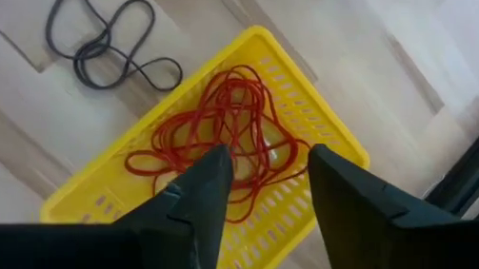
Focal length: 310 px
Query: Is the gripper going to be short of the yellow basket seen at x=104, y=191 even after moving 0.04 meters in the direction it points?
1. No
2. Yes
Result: 2.
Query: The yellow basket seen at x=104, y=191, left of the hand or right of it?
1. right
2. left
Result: 2.
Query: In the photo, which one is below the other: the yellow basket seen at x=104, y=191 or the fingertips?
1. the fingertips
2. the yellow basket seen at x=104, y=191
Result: 2.
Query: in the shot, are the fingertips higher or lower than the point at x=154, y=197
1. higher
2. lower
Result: 1.
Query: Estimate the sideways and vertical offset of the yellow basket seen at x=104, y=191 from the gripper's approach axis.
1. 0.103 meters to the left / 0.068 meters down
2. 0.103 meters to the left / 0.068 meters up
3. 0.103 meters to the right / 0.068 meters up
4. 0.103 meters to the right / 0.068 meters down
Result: 1.
